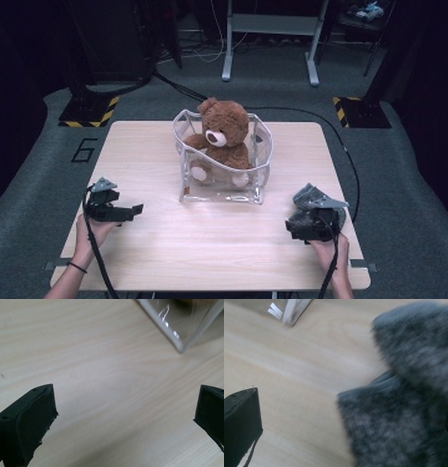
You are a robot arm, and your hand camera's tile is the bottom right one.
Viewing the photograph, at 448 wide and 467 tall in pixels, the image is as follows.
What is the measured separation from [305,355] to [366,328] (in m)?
0.062

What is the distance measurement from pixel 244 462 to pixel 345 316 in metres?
0.151

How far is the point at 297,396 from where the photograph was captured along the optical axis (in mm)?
153

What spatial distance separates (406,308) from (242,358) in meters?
0.143

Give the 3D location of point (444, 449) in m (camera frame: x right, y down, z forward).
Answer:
(0.064, 0.039, 0.113)

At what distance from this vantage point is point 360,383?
153mm

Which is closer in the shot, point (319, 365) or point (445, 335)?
point (445, 335)

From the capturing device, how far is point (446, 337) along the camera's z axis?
0.349 feet

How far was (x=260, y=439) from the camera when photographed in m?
0.140

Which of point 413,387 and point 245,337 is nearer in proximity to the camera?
point 413,387

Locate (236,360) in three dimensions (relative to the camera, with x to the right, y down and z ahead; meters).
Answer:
(-0.090, -0.021, 0.174)

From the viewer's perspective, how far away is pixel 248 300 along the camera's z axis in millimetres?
211

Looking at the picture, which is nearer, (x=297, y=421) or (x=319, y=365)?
(x=297, y=421)

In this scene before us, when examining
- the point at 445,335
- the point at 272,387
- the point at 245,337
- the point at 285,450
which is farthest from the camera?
the point at 245,337

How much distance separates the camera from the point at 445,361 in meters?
0.103

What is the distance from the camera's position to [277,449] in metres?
0.135

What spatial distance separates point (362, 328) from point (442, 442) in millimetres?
114

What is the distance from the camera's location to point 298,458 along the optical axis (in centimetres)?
13.2

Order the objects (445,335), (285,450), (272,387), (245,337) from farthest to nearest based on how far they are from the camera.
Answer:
(245,337)
(272,387)
(285,450)
(445,335)

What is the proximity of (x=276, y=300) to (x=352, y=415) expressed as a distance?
0.153 meters

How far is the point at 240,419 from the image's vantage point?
71mm

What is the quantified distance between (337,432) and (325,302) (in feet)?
0.443

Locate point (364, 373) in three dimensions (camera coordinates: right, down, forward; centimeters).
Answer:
(2.3, -0.8, 15.7)
